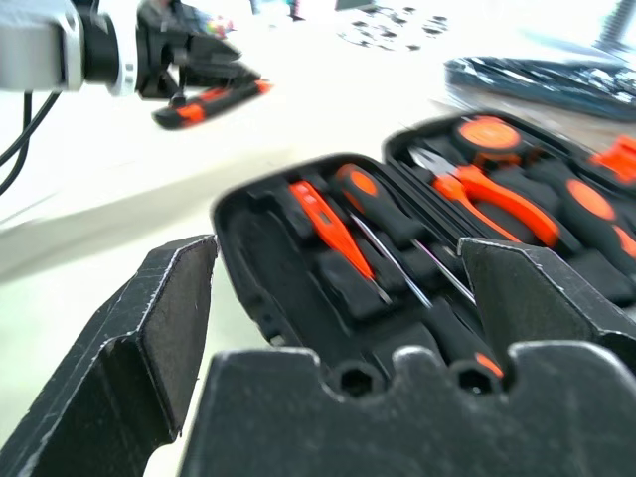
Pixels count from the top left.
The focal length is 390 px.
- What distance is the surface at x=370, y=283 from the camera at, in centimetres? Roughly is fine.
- I'd say 23 cm.
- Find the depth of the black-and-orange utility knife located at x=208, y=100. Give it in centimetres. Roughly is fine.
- 43 cm or so.
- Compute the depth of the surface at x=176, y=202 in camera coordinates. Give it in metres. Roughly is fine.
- I'd estimate 0.33 m.
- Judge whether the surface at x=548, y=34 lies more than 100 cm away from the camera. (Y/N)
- N
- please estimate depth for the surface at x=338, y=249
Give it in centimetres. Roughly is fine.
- About 25 cm.
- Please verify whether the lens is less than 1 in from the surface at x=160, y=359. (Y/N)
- N
